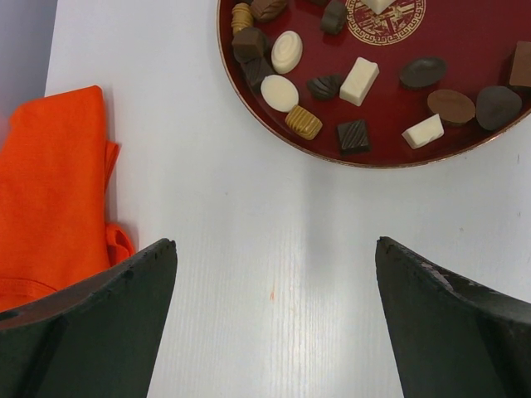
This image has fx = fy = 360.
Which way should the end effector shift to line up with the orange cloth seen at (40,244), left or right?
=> left
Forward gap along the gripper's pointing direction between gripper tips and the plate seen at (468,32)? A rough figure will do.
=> about 22cm
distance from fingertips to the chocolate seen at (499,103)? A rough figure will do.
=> about 23cm
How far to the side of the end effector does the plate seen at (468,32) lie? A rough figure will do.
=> right 16cm
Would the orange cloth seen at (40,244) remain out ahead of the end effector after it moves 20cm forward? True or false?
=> false
